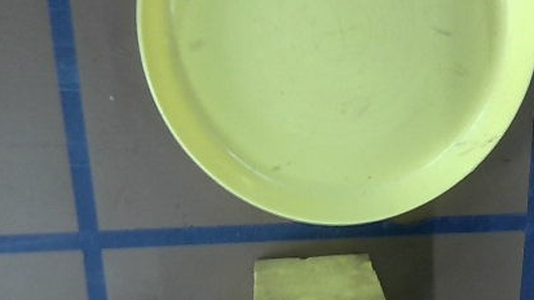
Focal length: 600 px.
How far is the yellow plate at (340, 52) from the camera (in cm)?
28.2
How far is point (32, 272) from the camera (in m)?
0.311
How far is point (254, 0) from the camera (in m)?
0.281
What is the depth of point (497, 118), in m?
0.295
